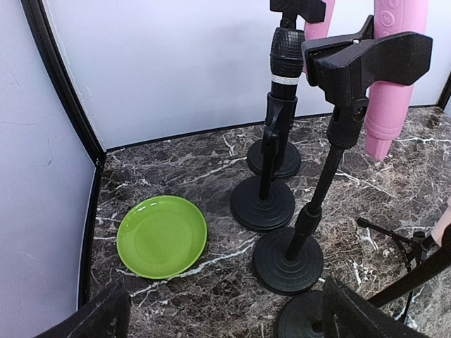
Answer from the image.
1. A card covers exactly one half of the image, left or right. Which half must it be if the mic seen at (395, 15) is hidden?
Right.
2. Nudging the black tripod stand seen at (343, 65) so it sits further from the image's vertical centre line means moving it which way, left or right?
Right.
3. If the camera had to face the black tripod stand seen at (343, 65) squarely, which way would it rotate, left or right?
Right.
